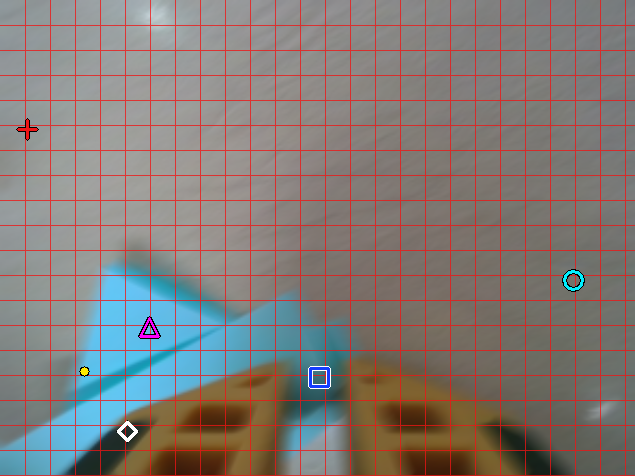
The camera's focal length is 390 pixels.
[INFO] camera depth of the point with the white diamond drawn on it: 6.1 cm
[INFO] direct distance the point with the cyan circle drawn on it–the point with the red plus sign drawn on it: 14.9 cm
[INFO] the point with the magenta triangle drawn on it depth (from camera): 10.7 cm
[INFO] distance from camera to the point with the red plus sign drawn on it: 11.7 cm
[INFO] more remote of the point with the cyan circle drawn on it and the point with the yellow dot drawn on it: the point with the yellow dot drawn on it
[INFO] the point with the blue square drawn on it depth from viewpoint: 9.0 cm
